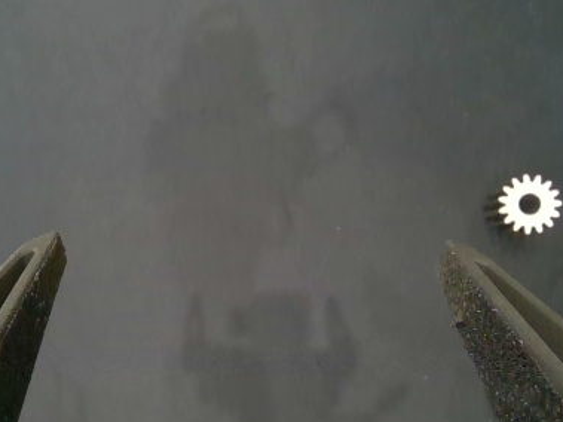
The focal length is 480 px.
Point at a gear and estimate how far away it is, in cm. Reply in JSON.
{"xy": [529, 202], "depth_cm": 35.0}
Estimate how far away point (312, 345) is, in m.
0.386
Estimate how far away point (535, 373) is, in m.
0.085
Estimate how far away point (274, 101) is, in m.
0.392
